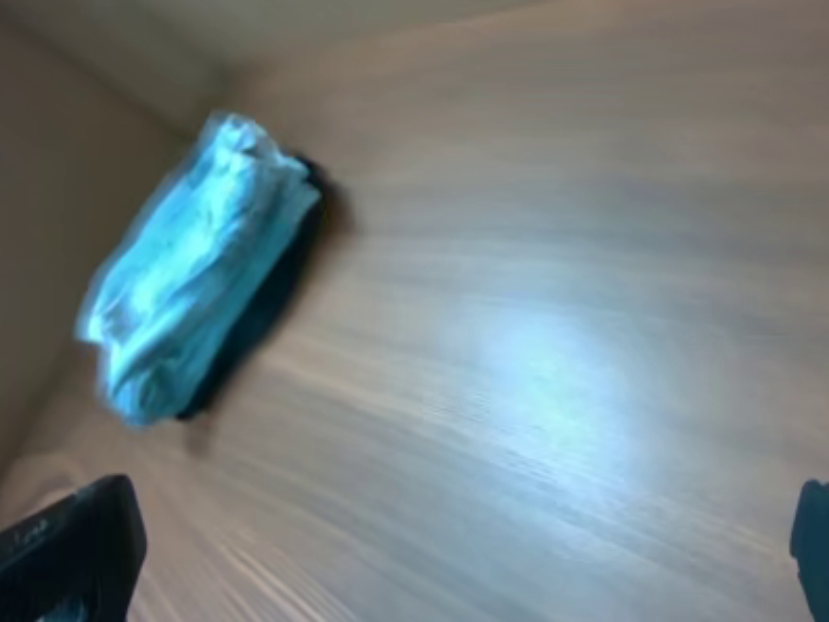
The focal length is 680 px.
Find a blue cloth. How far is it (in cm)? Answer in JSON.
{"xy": [212, 231], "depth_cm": 59.5}
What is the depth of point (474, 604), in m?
0.384
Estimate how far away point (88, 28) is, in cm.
90.7
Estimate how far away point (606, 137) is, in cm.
48.1
